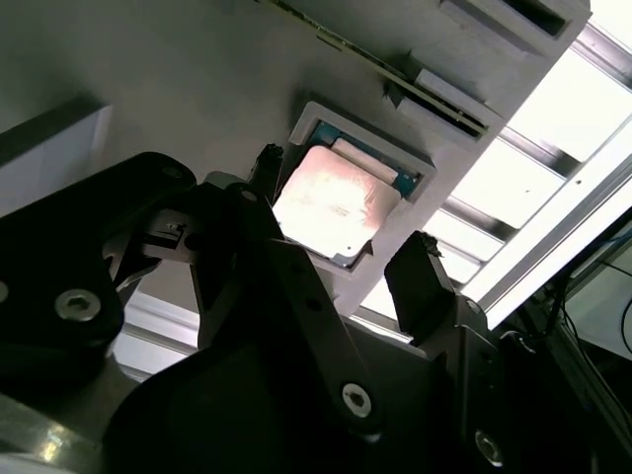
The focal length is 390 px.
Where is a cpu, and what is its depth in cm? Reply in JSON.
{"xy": [336, 202], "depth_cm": 15.9}
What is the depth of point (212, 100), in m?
0.15
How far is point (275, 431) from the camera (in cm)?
6.1
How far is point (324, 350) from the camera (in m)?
0.07
